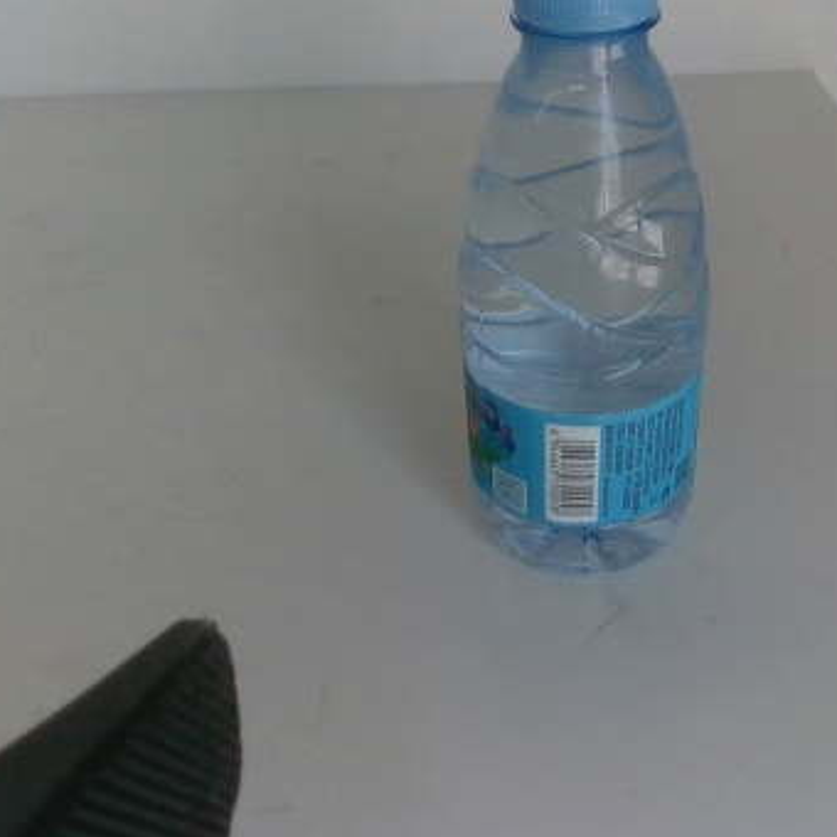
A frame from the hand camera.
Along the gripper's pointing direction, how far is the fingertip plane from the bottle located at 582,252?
approximately 15.3 cm
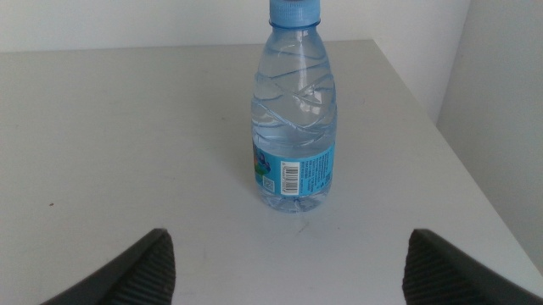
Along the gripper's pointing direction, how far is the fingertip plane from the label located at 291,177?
approximately 16.2 cm
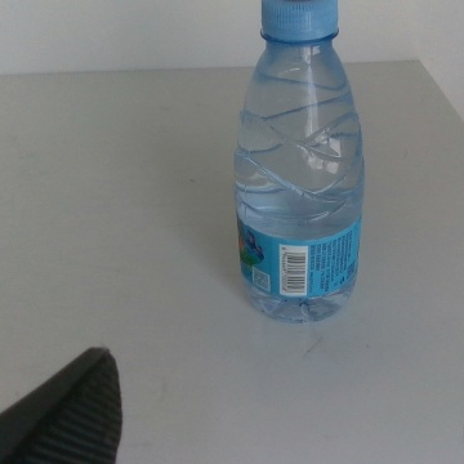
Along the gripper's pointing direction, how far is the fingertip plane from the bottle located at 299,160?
approximately 15.4 cm
